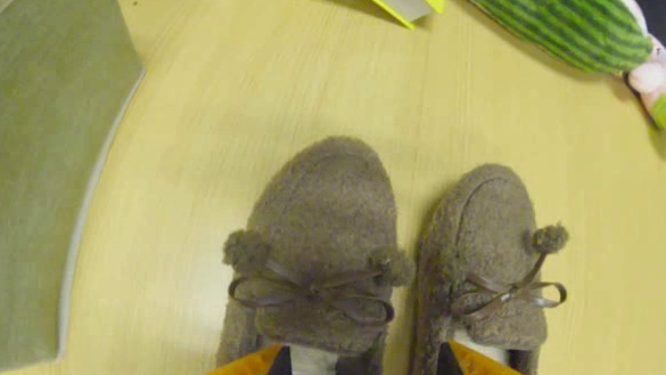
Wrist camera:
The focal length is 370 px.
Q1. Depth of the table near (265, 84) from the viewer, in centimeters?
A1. 27.4 cm

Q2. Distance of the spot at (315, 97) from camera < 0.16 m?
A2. Nope

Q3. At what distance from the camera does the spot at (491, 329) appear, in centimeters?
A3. 15.4 cm

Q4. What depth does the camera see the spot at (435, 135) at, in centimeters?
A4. 28.3 cm

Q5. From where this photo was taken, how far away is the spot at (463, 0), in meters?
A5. 0.361 m

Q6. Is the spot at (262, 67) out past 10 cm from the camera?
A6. Yep

